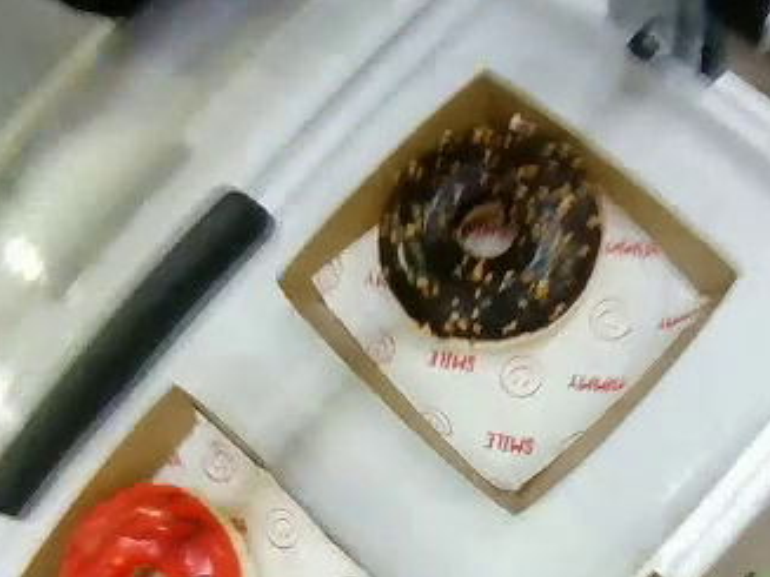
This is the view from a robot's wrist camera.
Looking at the chocolate donut near (516, 177), how wide is it? [cm] ~9.0 centimetres
Across, is the cardboard box near (486, 102) bigger than 30 centimetres? Nope
distance from camera to the chocolate donut near (516, 177)? [cm] ~33.5 centimetres
